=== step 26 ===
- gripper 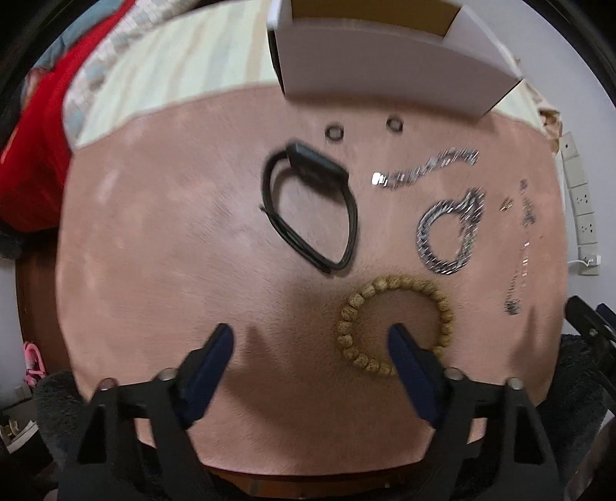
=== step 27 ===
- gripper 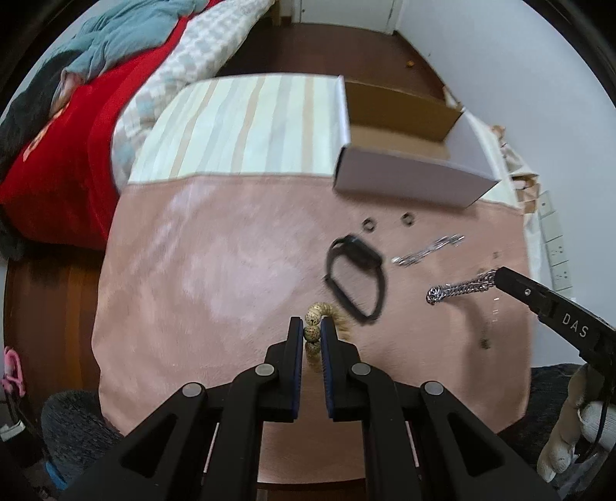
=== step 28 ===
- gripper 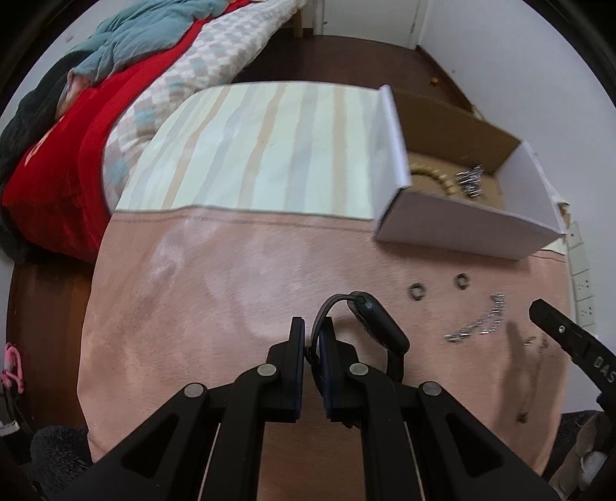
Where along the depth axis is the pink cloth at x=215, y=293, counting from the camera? 0.160 m
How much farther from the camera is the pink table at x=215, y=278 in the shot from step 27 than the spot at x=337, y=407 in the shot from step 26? 0.068 m
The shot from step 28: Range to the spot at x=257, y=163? 0.200 m
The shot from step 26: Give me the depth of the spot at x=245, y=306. 0.137 m
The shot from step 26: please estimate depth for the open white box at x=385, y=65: 0.106 m
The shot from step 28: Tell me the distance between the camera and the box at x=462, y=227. 0.140 m
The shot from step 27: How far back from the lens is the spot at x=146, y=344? 0.177 m
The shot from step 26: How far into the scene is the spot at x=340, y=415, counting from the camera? 0.133 m
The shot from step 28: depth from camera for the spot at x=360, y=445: 0.126 m
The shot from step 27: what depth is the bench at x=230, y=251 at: 0.210 m
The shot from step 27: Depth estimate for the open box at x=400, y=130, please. 0.268 m
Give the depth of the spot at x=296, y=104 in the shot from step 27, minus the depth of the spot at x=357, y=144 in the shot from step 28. 0.058 m
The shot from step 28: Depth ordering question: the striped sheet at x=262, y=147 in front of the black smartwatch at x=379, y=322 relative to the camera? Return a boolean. false
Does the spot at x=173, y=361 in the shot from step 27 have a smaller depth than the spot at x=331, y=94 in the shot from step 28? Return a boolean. true
